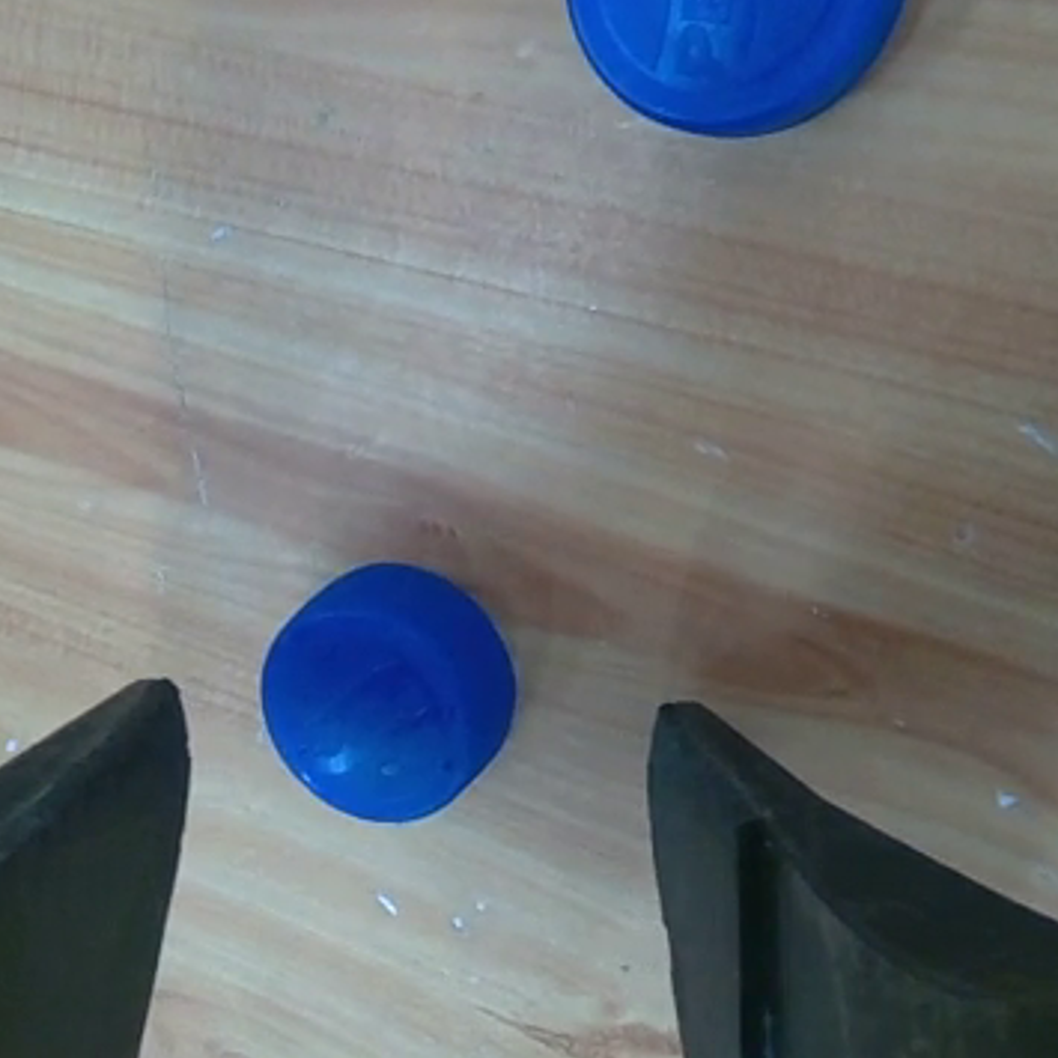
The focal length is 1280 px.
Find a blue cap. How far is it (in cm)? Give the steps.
Location: (385, 686)
Endpoints: (300, 780), (475, 605)
Size in the image = √((475 − 300)² + (780 − 605)²) = 247 px
Physical size ≈ 3.0 cm
Depth = focal length × physical size / size in the image = 1280 × 3.0 / 247 = 15.5 cm
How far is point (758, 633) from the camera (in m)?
0.144
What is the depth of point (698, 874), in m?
0.113
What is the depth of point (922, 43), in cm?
11.9
